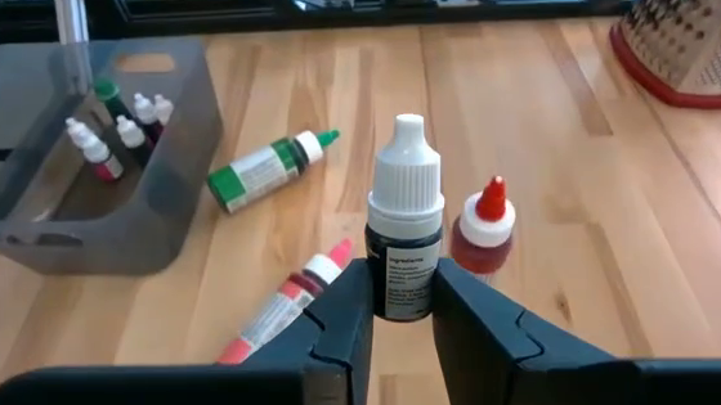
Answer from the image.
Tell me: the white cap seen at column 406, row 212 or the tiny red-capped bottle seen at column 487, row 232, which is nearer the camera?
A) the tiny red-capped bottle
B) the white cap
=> B)
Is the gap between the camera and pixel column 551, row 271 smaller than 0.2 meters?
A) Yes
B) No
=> B)
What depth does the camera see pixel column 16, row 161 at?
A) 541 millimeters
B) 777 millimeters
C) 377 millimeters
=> C)
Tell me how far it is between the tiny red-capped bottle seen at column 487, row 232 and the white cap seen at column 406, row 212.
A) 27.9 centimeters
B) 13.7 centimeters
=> B)
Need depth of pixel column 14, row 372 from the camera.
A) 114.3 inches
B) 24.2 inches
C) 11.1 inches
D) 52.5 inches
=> C)
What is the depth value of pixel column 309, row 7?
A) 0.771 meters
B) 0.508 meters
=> B)
